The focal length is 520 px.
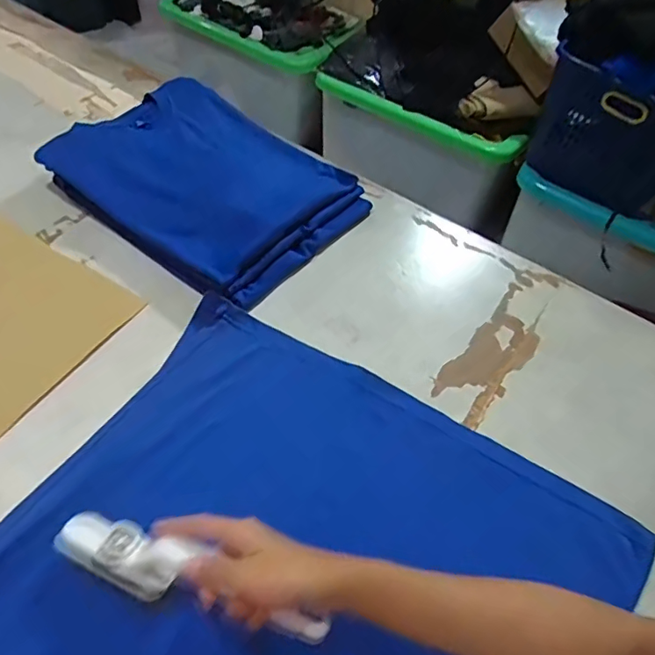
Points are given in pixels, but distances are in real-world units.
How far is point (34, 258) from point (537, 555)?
643 millimetres

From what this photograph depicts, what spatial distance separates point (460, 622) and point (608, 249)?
132.2 centimetres

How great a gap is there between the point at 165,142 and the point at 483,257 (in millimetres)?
460

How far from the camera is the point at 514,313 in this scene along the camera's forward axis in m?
0.626

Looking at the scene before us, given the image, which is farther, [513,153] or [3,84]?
[513,153]

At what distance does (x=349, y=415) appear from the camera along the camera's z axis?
0.543 meters

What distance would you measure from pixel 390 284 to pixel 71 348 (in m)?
0.412

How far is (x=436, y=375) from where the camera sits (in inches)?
22.25

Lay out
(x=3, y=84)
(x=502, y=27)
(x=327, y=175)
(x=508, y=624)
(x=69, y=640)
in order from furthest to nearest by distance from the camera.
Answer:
(x=502, y=27) > (x=3, y=84) > (x=327, y=175) > (x=69, y=640) > (x=508, y=624)

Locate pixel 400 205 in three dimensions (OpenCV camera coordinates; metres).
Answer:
(0.104, -0.172, 0.732)

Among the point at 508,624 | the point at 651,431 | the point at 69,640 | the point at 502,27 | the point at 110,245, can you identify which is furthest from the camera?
the point at 502,27

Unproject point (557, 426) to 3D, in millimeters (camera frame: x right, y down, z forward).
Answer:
(240, 103, 539)

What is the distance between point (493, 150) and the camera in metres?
1.539

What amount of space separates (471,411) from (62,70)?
0.895 metres

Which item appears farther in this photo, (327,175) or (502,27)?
(502,27)

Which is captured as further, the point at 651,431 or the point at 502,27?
the point at 502,27

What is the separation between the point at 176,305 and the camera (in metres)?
0.595

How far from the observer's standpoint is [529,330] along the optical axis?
618 millimetres

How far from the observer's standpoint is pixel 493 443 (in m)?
0.515

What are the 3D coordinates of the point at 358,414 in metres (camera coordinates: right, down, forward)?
(0.033, 0.091, 0.540)

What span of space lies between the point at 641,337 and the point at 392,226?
33.8 centimetres

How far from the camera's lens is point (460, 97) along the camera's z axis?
5.343 feet

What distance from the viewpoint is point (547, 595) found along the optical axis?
334 mm
